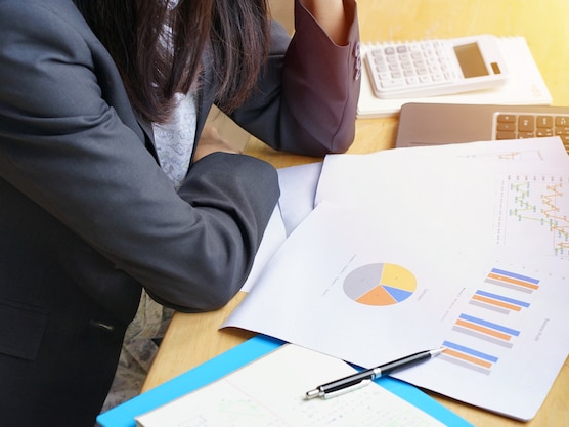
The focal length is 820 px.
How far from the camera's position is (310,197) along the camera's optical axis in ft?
3.53

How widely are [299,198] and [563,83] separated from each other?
1.57 ft

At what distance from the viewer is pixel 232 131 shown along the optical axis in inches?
83.3

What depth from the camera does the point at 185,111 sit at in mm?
1122

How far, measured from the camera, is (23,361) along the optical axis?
1033mm

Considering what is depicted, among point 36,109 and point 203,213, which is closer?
point 36,109

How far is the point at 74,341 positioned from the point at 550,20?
95 cm

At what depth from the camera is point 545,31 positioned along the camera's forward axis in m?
1.39

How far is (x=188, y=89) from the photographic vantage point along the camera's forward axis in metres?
1.03

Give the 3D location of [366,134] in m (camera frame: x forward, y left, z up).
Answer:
(1.21, -0.12, 0.12)

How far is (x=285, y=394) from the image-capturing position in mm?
771

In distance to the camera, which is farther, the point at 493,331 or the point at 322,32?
the point at 322,32

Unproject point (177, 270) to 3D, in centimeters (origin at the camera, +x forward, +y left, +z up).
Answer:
(89, 12, -6)

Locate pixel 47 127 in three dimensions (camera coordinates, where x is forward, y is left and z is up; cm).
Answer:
(79, 23, 8)

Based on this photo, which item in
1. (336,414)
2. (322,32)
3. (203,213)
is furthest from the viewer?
(322,32)

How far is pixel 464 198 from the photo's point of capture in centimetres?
102

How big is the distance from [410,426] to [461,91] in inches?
25.7

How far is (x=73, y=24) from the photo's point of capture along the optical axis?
0.81m

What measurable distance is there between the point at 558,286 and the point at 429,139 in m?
0.34

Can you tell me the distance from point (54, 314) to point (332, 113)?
463mm

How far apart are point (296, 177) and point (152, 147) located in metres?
0.20

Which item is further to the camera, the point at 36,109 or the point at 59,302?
the point at 59,302

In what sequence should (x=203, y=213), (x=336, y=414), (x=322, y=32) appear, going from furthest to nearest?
(x=322, y=32)
(x=203, y=213)
(x=336, y=414)
